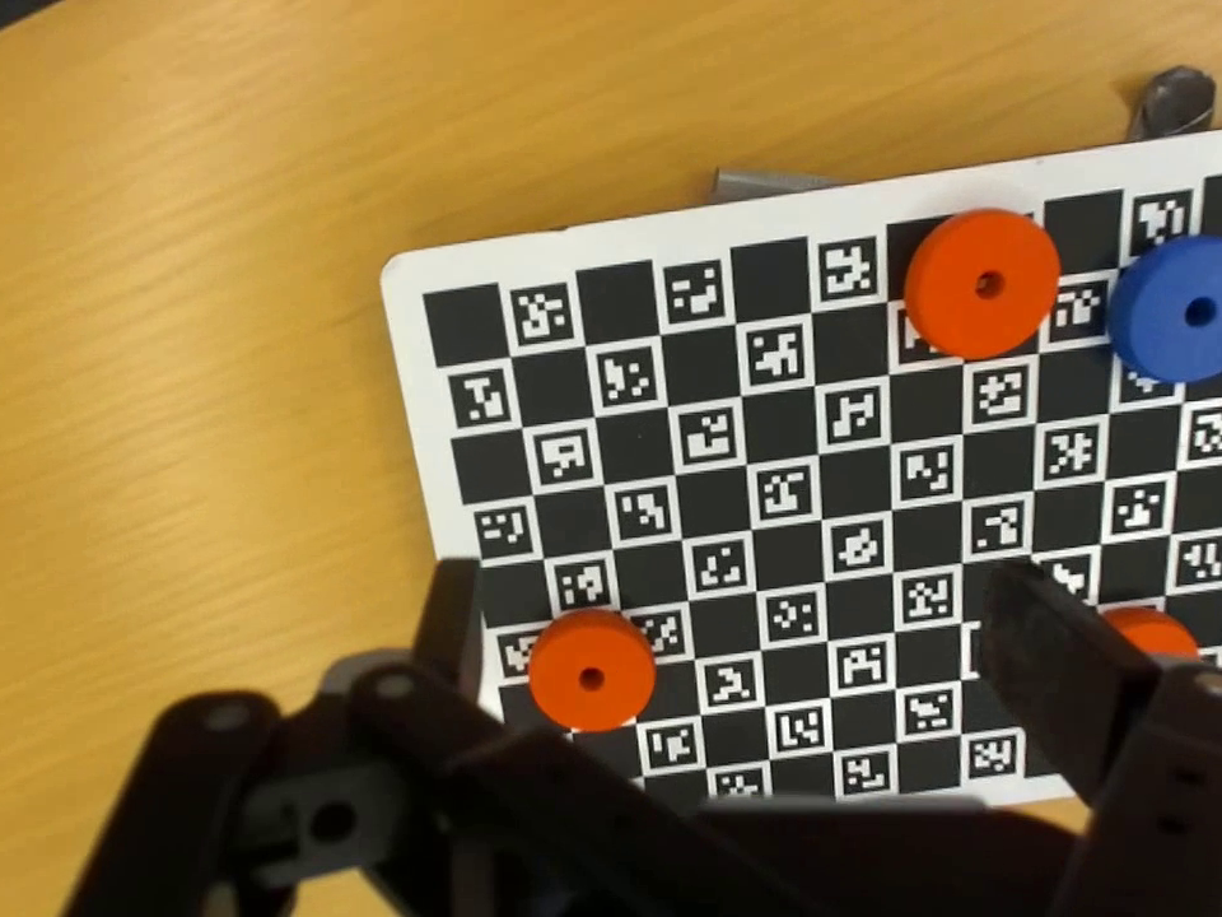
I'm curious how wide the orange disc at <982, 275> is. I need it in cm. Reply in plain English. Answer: The width across the orange disc at <982, 275> works out to 3.7 centimetres.
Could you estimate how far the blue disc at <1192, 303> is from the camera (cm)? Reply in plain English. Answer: The blue disc at <1192, 303> sits 24.2 centimetres from the camera.
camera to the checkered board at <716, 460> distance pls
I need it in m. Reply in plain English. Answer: The checkered board at <716, 460> is at a depth of 0.259 metres.
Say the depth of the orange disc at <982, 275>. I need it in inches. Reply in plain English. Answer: The range from the camera to the orange disc at <982, 275> is 9.4 inches.
